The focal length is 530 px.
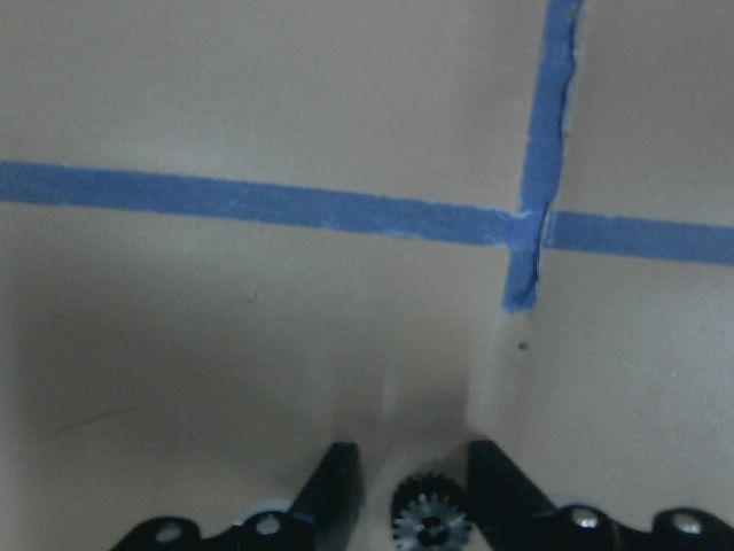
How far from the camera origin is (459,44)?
5.09 inches

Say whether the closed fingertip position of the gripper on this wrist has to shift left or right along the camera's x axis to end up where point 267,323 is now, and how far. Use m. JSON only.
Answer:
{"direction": "left", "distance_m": 0.040}

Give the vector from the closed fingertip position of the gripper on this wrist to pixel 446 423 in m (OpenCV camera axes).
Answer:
(0.009, -0.017, -0.012)

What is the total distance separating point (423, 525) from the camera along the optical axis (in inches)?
5.70

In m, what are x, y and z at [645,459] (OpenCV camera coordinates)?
(0.079, 0.052, 0.152)

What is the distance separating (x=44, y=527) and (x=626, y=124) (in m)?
0.194

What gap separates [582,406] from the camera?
14.8cm

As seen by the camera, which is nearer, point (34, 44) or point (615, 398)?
point (34, 44)

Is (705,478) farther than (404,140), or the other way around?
(705,478)

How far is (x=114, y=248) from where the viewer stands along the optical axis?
137 millimetres

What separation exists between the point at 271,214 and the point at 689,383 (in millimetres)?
124

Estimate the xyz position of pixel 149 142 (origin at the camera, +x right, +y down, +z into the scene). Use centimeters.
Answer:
(-5.5, -3.4, 13.2)

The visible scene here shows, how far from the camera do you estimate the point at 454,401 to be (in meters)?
0.147

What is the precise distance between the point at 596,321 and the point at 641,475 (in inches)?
1.93

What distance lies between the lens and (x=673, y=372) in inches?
5.78

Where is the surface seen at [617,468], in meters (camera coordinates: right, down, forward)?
(0.071, 0.055, 0.152)

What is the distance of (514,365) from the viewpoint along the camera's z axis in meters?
0.145

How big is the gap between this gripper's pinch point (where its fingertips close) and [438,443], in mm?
17

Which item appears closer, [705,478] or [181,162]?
[181,162]

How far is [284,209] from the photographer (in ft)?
0.446

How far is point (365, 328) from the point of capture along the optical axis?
142mm

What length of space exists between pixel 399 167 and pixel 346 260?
27 millimetres

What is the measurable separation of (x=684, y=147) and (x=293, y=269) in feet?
0.344

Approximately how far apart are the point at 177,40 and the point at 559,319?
0.393 feet
